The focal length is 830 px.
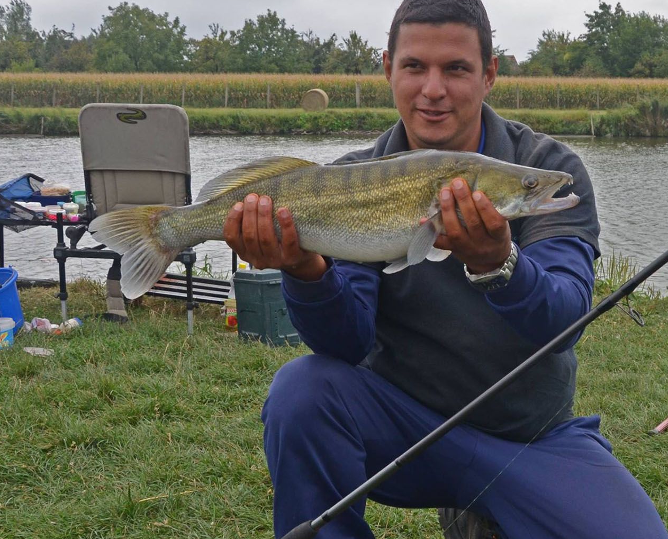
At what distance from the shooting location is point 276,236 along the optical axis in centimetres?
220

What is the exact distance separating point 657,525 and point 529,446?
1.23 ft

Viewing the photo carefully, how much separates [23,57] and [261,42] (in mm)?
23520

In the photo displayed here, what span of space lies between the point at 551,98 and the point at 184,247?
3701 centimetres

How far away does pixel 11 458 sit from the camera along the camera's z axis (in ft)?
11.7

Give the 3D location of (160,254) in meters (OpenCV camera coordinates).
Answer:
(-0.49, -0.04, 2.41)

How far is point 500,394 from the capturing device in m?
2.24

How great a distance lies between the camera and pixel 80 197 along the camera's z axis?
7.49 metres

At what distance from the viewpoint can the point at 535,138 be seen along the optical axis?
253 cm

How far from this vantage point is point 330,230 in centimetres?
221

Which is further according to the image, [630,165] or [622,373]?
[630,165]

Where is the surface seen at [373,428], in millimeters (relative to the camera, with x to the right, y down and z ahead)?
(110, 439, 2314)

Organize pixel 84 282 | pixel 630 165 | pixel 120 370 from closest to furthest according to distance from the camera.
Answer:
pixel 120 370
pixel 84 282
pixel 630 165

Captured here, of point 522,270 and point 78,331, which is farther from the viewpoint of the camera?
point 78,331

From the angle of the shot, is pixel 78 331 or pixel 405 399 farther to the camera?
pixel 78 331

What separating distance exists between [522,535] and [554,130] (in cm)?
3145

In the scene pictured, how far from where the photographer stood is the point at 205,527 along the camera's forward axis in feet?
9.81

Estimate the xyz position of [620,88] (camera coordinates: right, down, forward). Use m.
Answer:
(13.72, -8.66, 39.17)

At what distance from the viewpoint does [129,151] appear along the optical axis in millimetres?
6601

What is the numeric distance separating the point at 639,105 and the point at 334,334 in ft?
111

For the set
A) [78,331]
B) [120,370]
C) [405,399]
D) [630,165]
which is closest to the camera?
[405,399]

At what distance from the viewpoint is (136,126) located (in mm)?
6525

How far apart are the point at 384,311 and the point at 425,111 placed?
603mm
